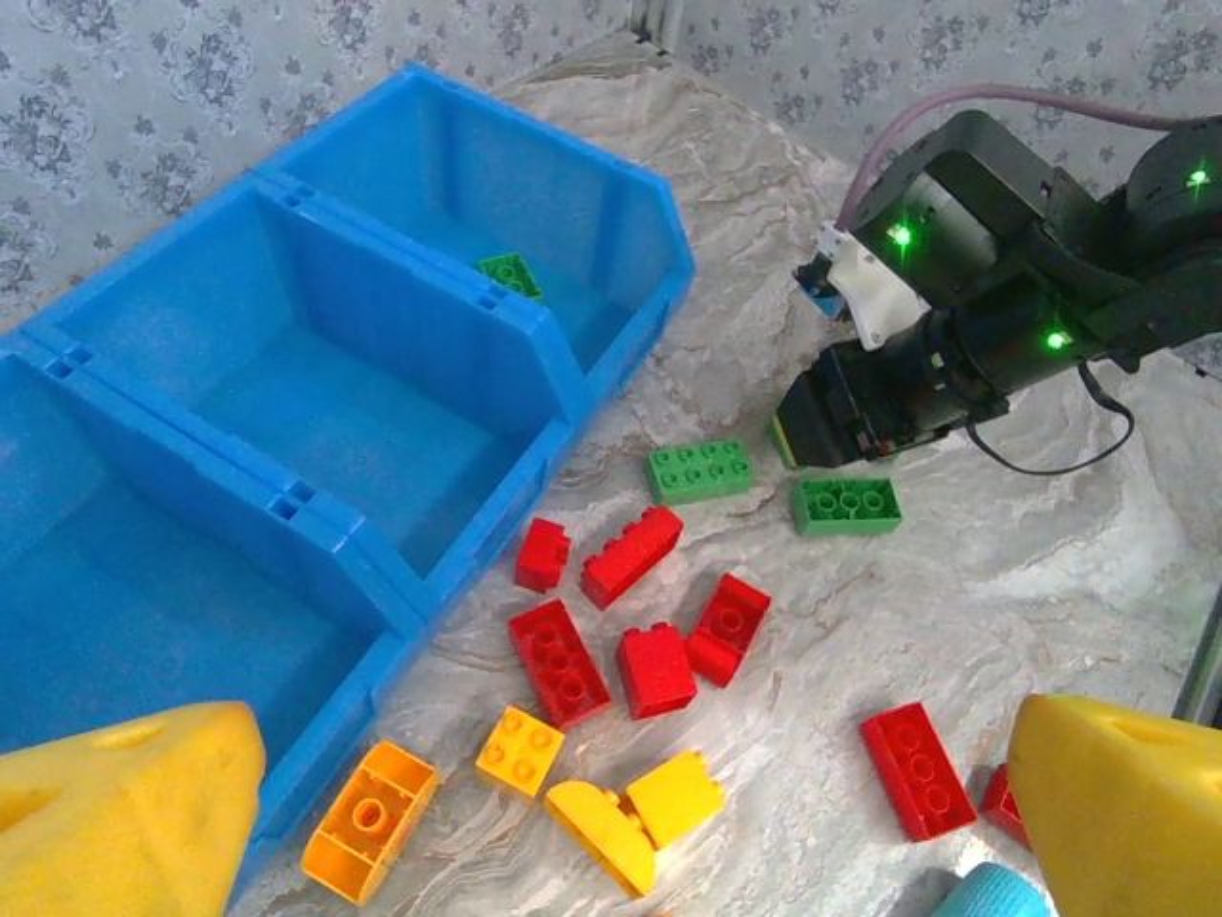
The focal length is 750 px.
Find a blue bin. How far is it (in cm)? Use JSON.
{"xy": [298, 383], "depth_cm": 49.1}
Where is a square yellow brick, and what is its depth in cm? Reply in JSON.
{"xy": [520, 753], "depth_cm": 35.5}
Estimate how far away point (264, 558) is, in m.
0.39
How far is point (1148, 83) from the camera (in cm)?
64.9
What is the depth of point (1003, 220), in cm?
31.4
